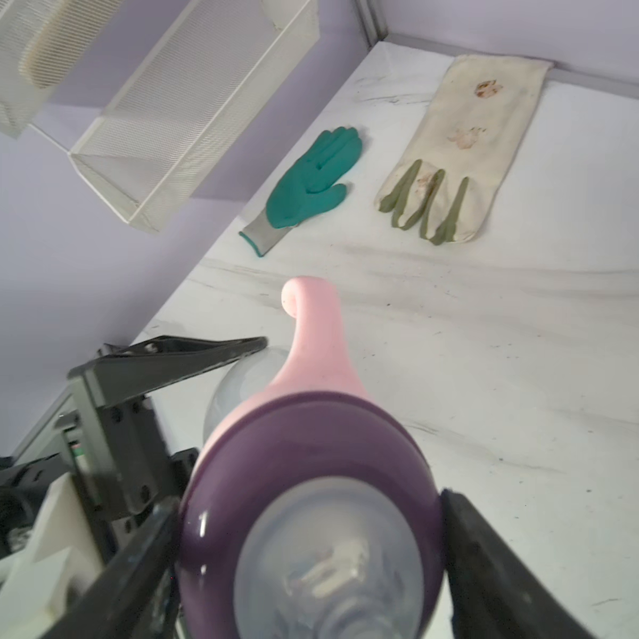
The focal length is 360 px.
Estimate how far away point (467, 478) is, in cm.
33.2
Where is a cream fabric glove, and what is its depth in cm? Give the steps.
Location: (459, 154)
Edge pixels: (420, 227), (515, 57)
Size in the image = sqrt((515 - 420)^2 + (227 - 57)^2) = 195 px
Actual size ≈ 23.9 cm
Distance from the camera = focal length * actual size / size in the image = 360 * 23.9 / 195 = 44.1 cm
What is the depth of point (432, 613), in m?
0.08
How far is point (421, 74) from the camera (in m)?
0.54
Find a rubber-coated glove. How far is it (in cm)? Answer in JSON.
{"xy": [306, 194], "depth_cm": 53.4}
